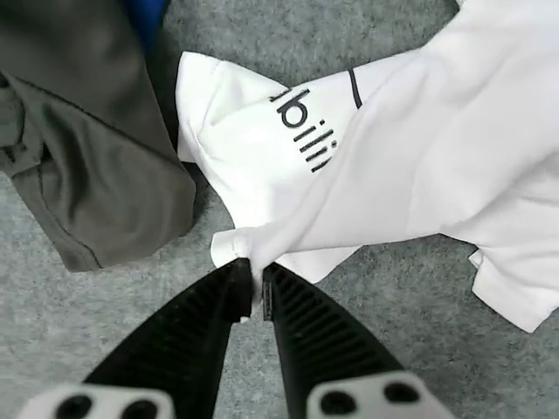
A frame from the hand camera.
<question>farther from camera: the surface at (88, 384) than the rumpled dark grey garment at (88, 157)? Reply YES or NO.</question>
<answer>NO</answer>
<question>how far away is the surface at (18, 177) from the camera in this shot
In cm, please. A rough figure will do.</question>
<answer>20 cm</answer>
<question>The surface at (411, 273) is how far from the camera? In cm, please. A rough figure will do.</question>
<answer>24 cm</answer>
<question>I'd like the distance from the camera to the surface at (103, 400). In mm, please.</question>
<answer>73 mm</answer>
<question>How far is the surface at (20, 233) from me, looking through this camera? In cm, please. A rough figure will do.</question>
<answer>25 cm</answer>
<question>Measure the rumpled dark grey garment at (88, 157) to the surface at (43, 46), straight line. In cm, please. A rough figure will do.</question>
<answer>5 cm</answer>
